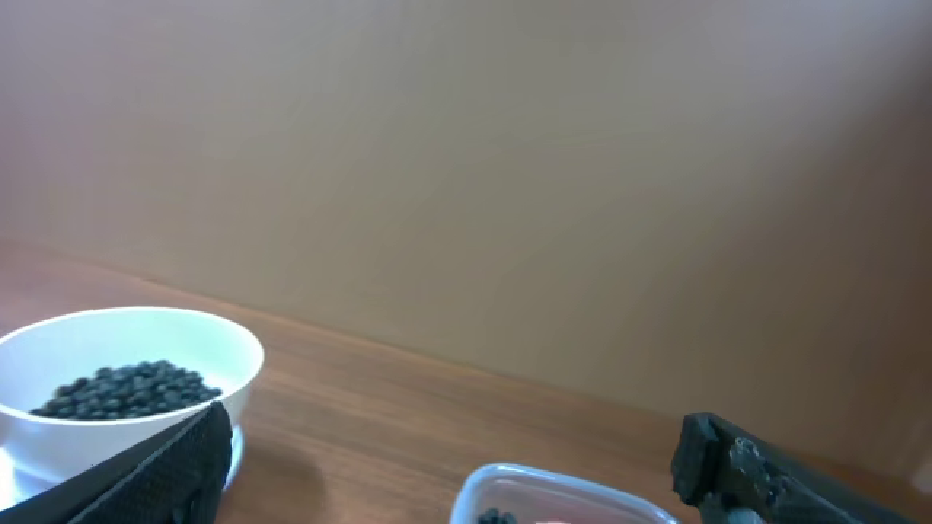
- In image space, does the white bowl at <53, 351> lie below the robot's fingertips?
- No.
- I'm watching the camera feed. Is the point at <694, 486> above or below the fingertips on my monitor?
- In the photo, the point at <694, 486> is below the fingertips.
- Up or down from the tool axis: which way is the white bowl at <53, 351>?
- Move down.
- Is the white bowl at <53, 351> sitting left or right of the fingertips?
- The answer is left.
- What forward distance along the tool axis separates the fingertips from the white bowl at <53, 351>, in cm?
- 21.6 centimeters.
